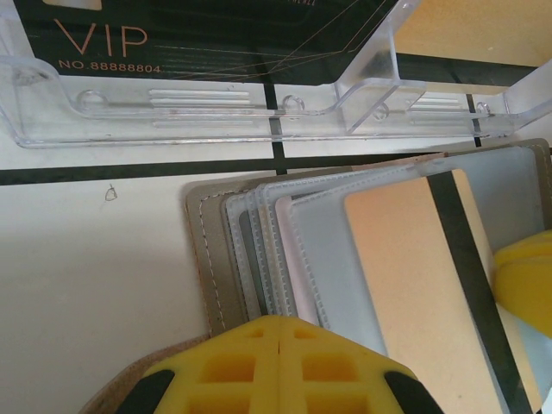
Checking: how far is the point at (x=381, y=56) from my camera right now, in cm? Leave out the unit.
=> 10.3
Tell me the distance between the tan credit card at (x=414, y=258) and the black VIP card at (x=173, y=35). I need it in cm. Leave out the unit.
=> 9.4
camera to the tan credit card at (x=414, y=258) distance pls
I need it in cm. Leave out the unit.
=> 10.8
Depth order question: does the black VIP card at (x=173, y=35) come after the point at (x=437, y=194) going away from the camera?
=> nope
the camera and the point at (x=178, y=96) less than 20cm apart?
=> yep
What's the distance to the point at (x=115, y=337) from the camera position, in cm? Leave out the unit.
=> 8.6
